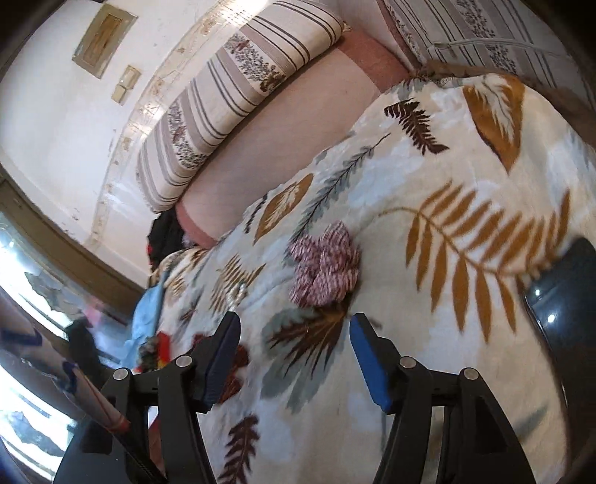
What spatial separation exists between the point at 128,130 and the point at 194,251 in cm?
63.3

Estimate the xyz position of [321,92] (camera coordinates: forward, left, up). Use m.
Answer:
(0.411, -0.060, 0.366)

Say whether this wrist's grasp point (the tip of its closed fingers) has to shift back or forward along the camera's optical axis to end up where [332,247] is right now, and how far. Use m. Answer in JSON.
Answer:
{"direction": "forward", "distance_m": 0.082}

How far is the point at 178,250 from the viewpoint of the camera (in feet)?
2.604

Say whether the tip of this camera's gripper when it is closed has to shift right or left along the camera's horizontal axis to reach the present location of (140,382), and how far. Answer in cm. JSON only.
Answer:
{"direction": "left", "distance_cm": 5.9}

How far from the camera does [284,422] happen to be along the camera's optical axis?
0.548ft

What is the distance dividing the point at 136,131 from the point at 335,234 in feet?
3.216

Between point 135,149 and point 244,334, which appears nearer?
point 244,334

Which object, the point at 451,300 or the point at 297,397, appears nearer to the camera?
the point at 451,300

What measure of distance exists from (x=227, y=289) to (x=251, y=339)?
0.154 m

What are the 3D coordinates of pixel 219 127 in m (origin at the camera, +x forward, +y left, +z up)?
(0.445, 0.172, 0.298)

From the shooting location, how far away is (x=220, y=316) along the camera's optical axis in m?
0.370

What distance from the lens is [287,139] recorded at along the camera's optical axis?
1.593ft

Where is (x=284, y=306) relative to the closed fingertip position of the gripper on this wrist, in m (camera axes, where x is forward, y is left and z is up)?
(0.132, 0.012, -0.020)

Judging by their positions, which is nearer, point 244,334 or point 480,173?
point 480,173

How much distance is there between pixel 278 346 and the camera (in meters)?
0.232

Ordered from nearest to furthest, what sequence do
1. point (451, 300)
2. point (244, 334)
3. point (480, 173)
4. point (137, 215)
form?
point (451, 300) → point (480, 173) → point (244, 334) → point (137, 215)

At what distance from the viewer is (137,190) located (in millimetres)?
877

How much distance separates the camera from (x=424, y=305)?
14.4 cm

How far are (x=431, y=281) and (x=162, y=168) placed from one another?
67.6 cm

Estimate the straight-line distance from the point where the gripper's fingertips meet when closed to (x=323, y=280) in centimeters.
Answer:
8.1

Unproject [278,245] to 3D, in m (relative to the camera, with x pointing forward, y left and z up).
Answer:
(0.352, 0.025, 0.018)

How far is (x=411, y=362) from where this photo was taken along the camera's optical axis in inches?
2.80

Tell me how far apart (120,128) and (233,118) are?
70.0 centimetres

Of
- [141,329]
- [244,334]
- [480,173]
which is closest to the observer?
[480,173]

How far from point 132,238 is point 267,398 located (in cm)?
131.7

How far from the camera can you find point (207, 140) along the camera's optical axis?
1.528 feet
